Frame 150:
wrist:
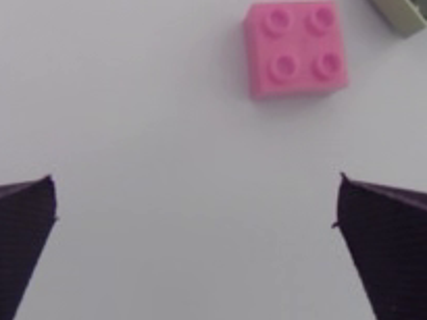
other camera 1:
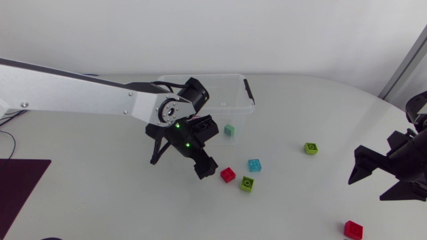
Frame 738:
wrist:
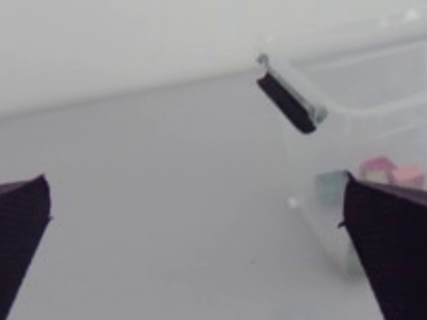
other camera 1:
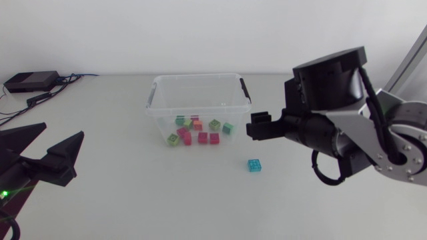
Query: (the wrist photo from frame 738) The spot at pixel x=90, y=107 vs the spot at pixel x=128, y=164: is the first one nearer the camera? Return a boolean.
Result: false
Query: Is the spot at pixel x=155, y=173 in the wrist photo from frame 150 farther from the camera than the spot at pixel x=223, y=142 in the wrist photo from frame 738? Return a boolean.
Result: false
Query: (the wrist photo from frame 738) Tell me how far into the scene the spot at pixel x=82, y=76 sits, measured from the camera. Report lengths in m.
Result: ~0.775 meters
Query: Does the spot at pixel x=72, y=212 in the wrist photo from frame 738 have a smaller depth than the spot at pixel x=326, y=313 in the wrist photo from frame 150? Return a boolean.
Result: false
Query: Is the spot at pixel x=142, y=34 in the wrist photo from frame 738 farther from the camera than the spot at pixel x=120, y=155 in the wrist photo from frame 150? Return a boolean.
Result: true
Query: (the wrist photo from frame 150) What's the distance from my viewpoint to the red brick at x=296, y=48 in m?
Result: ~0.157 meters
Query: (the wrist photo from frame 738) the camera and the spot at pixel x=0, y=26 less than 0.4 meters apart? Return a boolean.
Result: false
